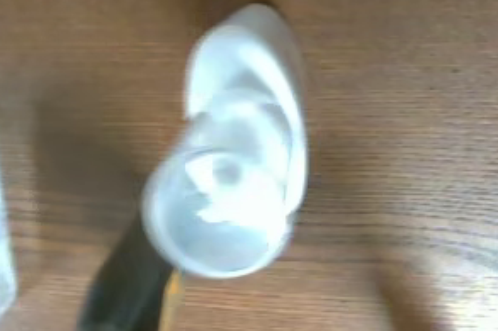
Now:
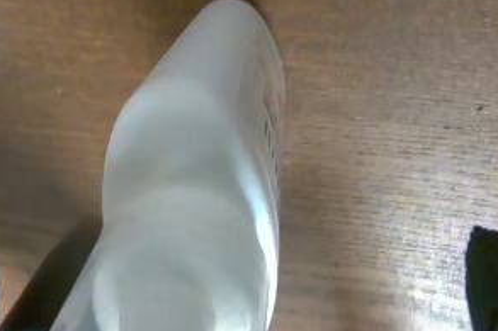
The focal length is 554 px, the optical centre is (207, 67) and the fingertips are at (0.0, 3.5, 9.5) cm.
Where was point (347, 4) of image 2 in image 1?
[343, 2]
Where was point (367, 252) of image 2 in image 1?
[384, 199]
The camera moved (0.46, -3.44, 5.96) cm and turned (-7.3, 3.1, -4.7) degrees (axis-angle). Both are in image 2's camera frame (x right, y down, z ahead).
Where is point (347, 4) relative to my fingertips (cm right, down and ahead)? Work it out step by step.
In image 1: (343, 2)
Lens distortion: small
Without the rotation = (343, 2) rotated by (7.3, -3.1, 4.7) degrees = (322, -59)
Disparity in y = -59 - 4 = -63 px
Pixels from centre = -59 - 67 = -126 px
Depth = (focal length × move down - pixels from centre × move ahead) / disparity = (554 × (-3.44) - (-126) × 5.96) / (-63) = (-1905.76 - (-750.96)) / (-63) = -1154.8 / (-63) = 18.3 cm
Right of the camera = (x - centre x) × depth / focal length = (347 - 207) × 18.3 / 554 = 4.6 cm
Down from the camera = (y - centre y) × depth / focal length = (4 - 67) × 18.3 / 554 = -2.1 cm
Offset = (right, down, depth) - fingertips = (4.6, -2.1, 18.3) - (0.0, 3.5, 9.5) = (4.6, -5.6, 8.8) cm
Would the fingertips close on that exact spot? no
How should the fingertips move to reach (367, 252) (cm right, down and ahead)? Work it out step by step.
In image 1: (384, 199)
Lens distortion: small
Without the rotation = (384, 199) rotated by (7.3, -3.1, 4.7) degrees = (340, 137)
Disparity in y = 137 - 252 = -115 px
Pixels from centre = 137 - 67 = 70 px
Depth = (focal length × move down - pixels from centre × move ahead) / disparity = (554 × (-3.44) - 70 × 5.96) / (-115) = (-1905.76 - 417.2) / (-115) = -2322.96 / (-115) = 20.2 cm
Right of the camera = (x - centre x) × depth / focal length = (367 - 207) × 20.2 / 554 = 5.8 cm
Down from the camera = (y - centre y) × depth / focal length = (252 - 67) × 20.2 / 554 = 6.7 cm
Offset = (right, down, depth) - fingertips = (5.8, 6.7, 20.2) - (0.0, 3.5, 9.5) = (5.8, 3.2, 10.7) cm
Would the fingertips close on that exact spot? no
